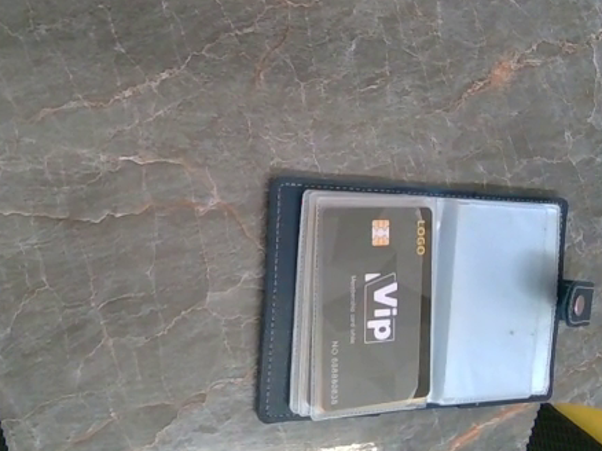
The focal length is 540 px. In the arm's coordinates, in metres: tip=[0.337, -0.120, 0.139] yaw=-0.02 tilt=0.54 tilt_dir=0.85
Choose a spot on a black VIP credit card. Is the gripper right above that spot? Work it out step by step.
Black VIP credit card: at (373, 281)
Going straight down, the gripper lands at: (151, 304)
Offset right in the image ≈ 0.093 m
Offset up in the image ≈ 0.005 m
Image right, in the arm's axes = (cos(yaw), sin(yaw)) = (cos(-0.02), sin(-0.02)) = (1.000, -0.020)
Image up, in the arm's axes = (-sin(yaw), cos(yaw)) = (0.020, 1.000)
Move = offset right · image right + offset up · image up = 0.093 · (1.000, -0.020) + 0.005 · (0.020, 1.000) = (0.093, 0.003) m
New position = tip + move = (0.337, -0.120) + (0.093, 0.003) = (0.430, -0.117) m
Length of the move = √(0.093² + 0.003²) = 0.093 m
Lined up (within 0.02 m)? 0.093 ≥ 0.02, so no
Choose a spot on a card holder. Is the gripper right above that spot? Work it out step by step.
Card holder: at (499, 237)
Going straight down, the gripper lands at: (151, 304)
Offset right in the image ≈ 0.161 m
Offset up in the image ≈ 0.022 m
Image right, in the arm's axes = (cos(yaw), sin(yaw)) = (cos(-0.02), sin(-0.02)) = (1.000, -0.020)
Image up, in the arm's axes = (-sin(yaw), cos(yaw)) = (0.020, 1.000)
Move = offset right · image right + offset up · image up = 0.161 · (1.000, -0.020) + 0.022 · (0.020, 1.000) = (0.161, 0.019) m
New position = tip + move = (0.337, -0.120) + (0.161, 0.019) = (0.498, -0.101) m
Length of the move = √(0.161² + 0.019²) = 0.162 m
Lined up (within 0.02 m)? 0.162 ≥ 0.02, so no
